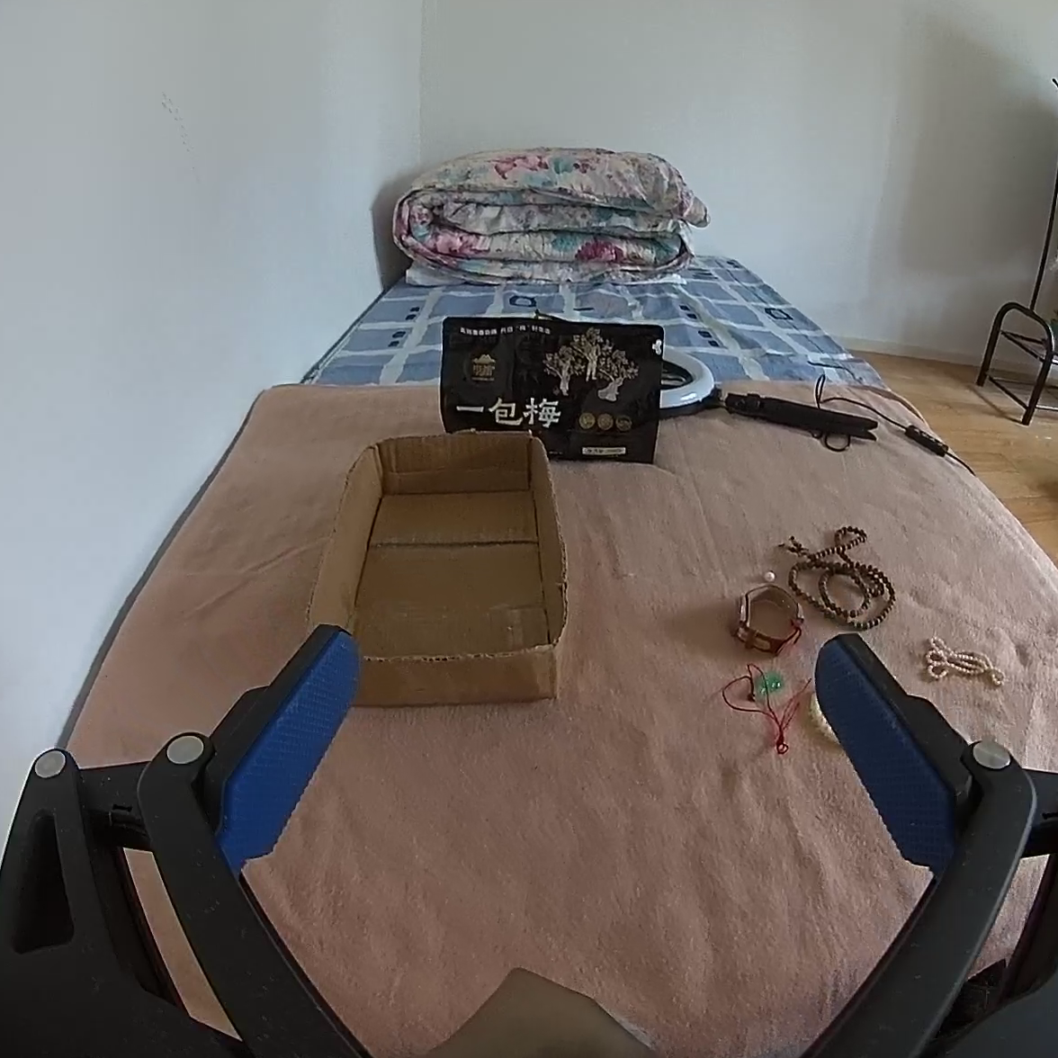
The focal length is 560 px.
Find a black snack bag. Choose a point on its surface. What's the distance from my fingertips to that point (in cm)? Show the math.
Where the fingertips would meet: pixel (579, 619), depth ~ 13.1 cm
Black snack bag: pixel (553, 402), depth ~ 58.7 cm
Forward = object depth - fingertip depth = 58.7 - 13.1 = 45.6 cm
Right of the fingertips ~ -2.8 cm
Down from the fingertips ~ -11.2 cm
Straight-line distance = sqrt(forward**2 + right**2 + down**2) = sqrt(45.6**2 + (-2.8)**2 + (-11.2)**2) = 47.0 cm
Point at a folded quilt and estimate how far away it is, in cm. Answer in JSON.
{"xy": [544, 213], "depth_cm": 119.7}
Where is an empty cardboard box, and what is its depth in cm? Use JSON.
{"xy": [448, 570], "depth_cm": 45.2}
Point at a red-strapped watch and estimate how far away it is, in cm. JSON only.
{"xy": [766, 619], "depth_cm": 42.0}
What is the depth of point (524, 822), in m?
0.283
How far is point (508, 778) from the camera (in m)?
0.307
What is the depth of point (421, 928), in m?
0.218
